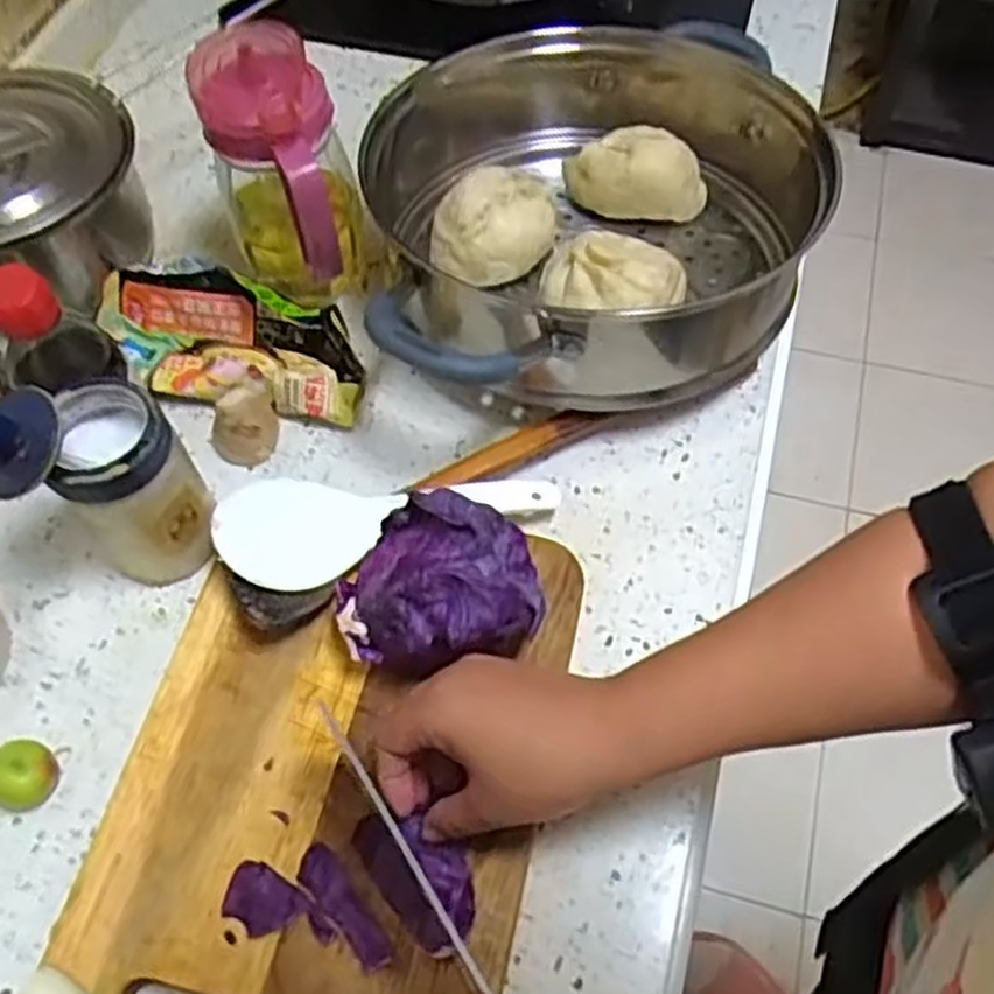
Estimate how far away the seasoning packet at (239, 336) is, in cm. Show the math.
Endpoints: (96, 319), (363, 366)
Real size ≈ 17.1 cm
Apparent size = √((363 − 96)² + (366 − 319)²) = 271 px
Focal length ≈ 910 px
Distance from the camera = focal length × real size ÷ apparent size = 910 × 17.1 ÷ 271 = 57.4 cm
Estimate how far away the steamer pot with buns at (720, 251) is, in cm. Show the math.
Endpoints: (360, 188), (842, 188)
Real size ≈ 31.4 cm
Apparent size = 842 − 360 = 482 px
Distance from the camera = focal length × real size ÷ apparent size = 910 × 31.4 ÷ 482 = 59.3 cm
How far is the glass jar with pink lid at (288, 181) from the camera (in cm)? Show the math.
Endpoints: (234, 24), (324, 306)
Real size ≈ 18.5 cm
Apparent size = √((324 − 234)² + (306 − 24)²) = 296 px
Distance from the camera = focal length × real size ÷ apparent size = 910 × 18.5 ÷ 296 = 56.9 cm
